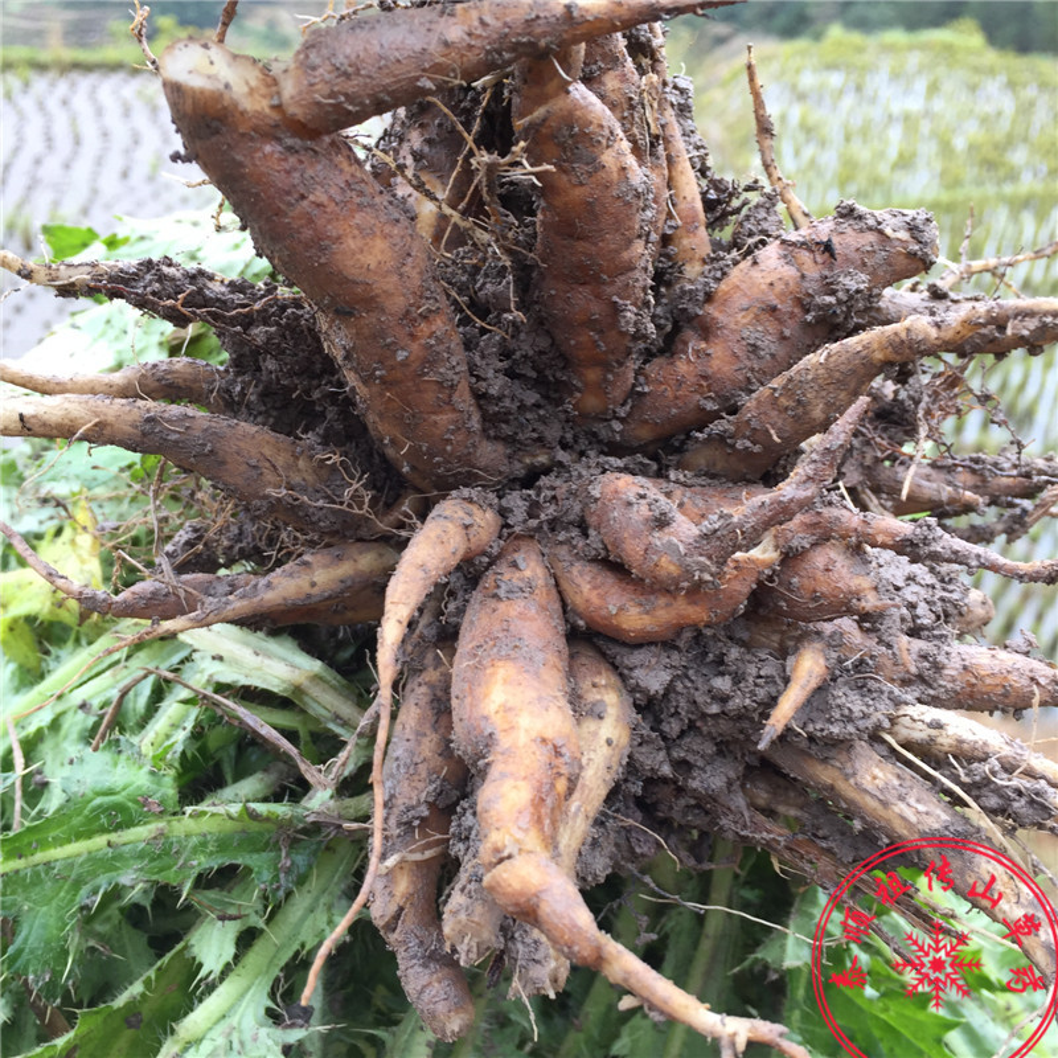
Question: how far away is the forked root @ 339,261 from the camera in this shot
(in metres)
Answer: About 0.250 metres.

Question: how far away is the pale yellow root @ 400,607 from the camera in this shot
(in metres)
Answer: About 0.260 metres.

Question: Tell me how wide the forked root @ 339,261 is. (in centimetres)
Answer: That'd be about 2.6 centimetres.

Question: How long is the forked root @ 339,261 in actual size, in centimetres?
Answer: 10.9 centimetres.

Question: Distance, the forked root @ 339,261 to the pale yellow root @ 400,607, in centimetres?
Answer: Around 7.3 centimetres.

